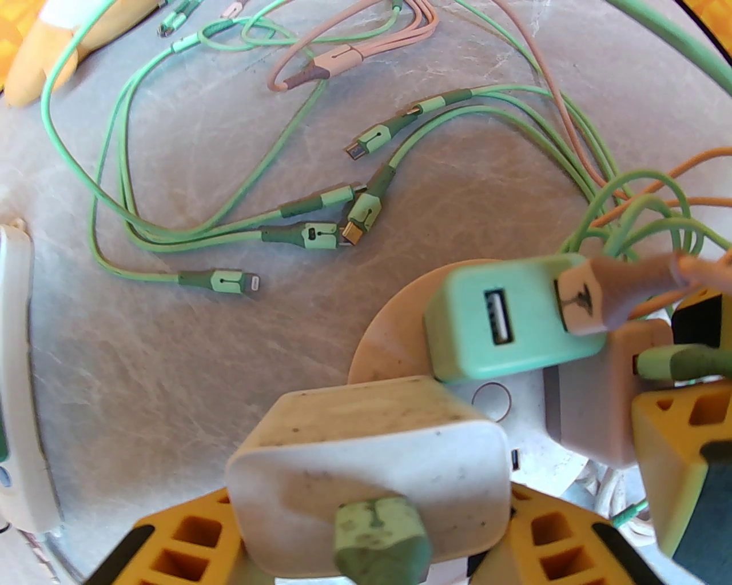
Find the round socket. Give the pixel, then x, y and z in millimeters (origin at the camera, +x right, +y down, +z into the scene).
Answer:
(390, 336), at (9, 10, 126)

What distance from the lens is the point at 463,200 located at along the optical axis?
0.16 metres

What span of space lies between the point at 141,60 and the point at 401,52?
173 mm

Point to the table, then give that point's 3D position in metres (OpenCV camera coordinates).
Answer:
(143,372), at (-0.103, 0.031, 0.156)

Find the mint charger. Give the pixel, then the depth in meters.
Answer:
[503, 319], 0.080 meters

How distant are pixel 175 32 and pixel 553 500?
0.31 m

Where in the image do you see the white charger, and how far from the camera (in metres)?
(366, 435), 0.064 metres

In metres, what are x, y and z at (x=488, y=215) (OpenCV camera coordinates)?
(0.055, -0.039, 0.159)

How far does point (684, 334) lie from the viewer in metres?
0.09

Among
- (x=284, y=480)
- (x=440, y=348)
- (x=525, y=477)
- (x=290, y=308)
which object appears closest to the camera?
(x=284, y=480)

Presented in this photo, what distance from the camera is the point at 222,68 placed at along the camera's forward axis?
17.4 centimetres

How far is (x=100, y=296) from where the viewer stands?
0.529 ft

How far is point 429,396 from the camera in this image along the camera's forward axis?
89 mm

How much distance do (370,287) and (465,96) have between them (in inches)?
4.16

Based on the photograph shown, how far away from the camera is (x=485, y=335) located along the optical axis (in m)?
0.08

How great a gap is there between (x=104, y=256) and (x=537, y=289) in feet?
0.64

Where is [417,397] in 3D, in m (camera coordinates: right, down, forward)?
(0.013, 0.022, 0.088)

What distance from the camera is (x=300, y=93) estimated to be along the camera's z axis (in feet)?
0.56

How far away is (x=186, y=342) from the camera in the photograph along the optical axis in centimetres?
15.7

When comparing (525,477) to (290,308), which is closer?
(525,477)

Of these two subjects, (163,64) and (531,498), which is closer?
(531,498)
